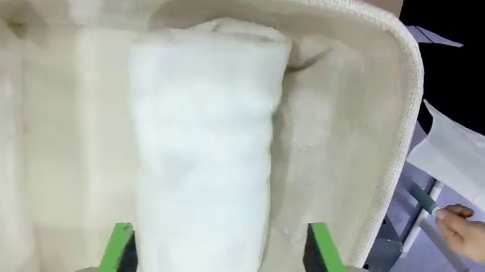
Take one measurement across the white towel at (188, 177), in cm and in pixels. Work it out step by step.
True span ≈ 7.4 cm
Opposite edges: (139, 171), (269, 187)
Apparent span = sqrt((269 - 139)^2 + (187 - 171)^2) = 131 px
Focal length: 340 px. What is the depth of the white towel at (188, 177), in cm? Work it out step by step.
Distance = focal length * true span / apparent span = 340 * 7.4 / 131 = 19.2 cm
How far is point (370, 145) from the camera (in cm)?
16.3
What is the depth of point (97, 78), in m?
0.210
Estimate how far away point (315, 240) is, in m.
0.128
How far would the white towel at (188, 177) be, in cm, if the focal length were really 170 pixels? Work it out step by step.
Distance = focal length * true span / apparent span = 170 * 7.4 / 131 = 9.6 cm
